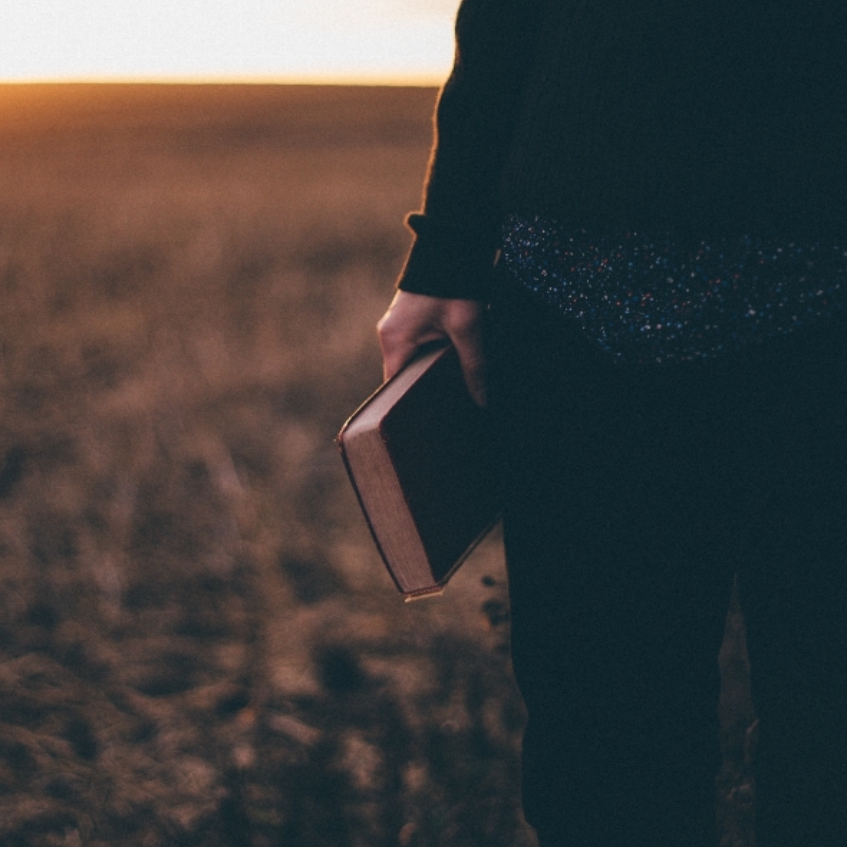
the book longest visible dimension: 210 millimeters
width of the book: 123 millimeters
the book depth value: 825 millimeters
